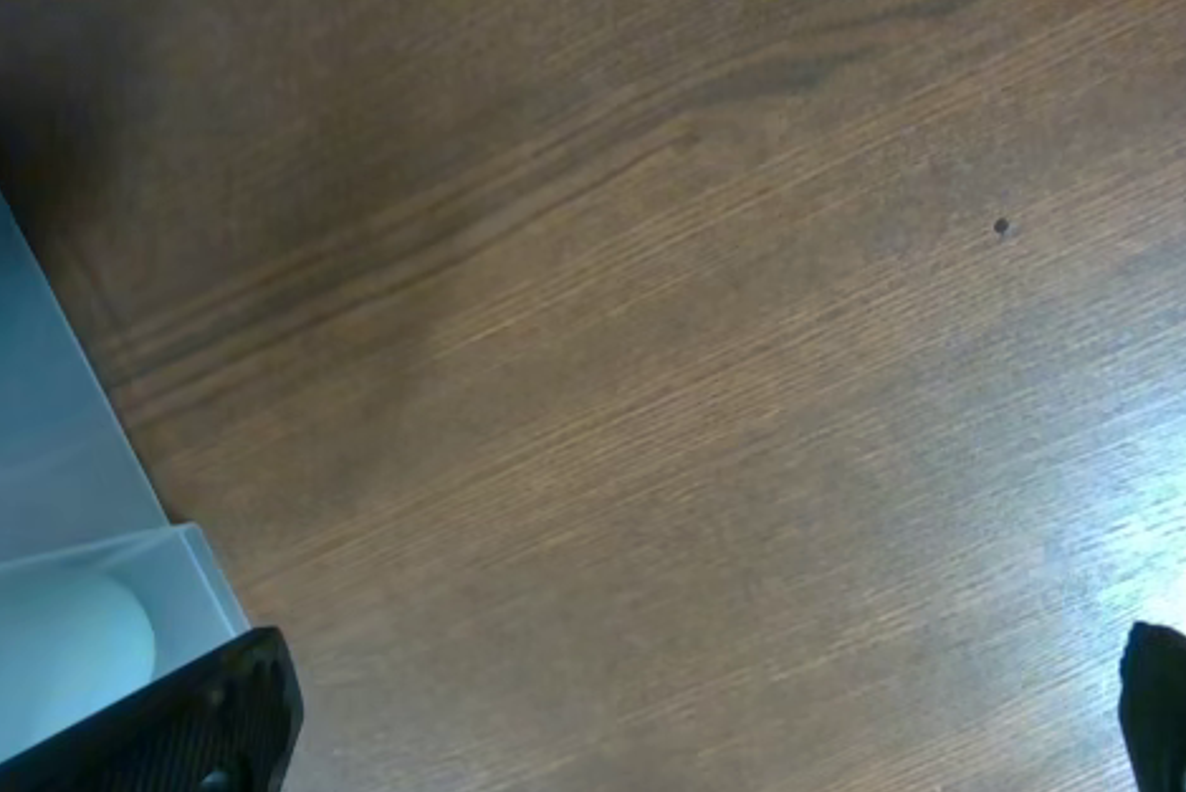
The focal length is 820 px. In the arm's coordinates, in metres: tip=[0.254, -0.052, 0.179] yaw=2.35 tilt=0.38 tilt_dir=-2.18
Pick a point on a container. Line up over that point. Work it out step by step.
Container: pixel (59, 595)
Going straight down, the gripper lands at: (733, 447)
Offset right in the image ≈ -0.214 m
Offset up in the image ≈ -0.047 m
Image right, in the arm's axes = (cos(yaw), sin(yaw)) = (cos(2.35), sin(2.35)) = (-0.703, 0.711)
Image up, in the arm's axes = (-sin(yaw), cos(yaw)) = (-0.711, -0.703)
Move = offset right × image right + offset up × image up = -0.214 × (-0.703, 0.711) + (-0.047) × (-0.711, -0.703) = (0.184, -0.119) m
Target = tip + move = (0.254, -0.052) + (0.184, -0.119) = (0.438, -0.171) m
Distance to move = √(0.184² + (-0.119)²) = 0.219 m
Lined up to begin with (within 0.02 m)? 0.219 ≥ 0.02, so no
